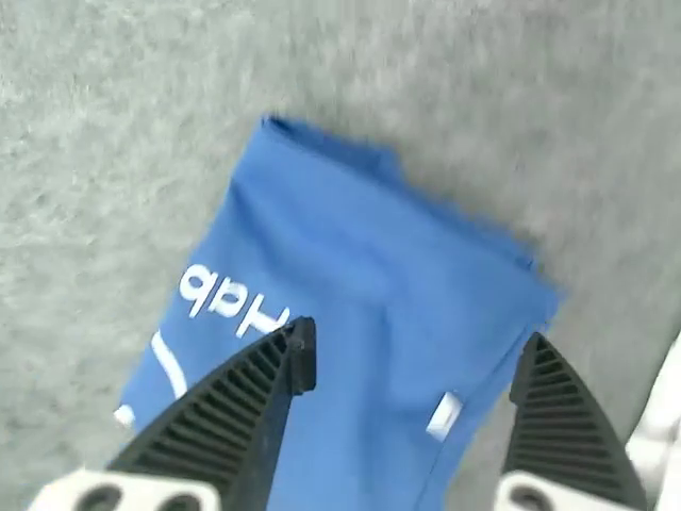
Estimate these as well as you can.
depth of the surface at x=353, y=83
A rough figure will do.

About 21 cm.

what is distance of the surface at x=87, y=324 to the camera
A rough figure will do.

It's about 24 cm away.

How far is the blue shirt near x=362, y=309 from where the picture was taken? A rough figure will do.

I'd say 23 cm.

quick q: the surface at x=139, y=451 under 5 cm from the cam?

nope

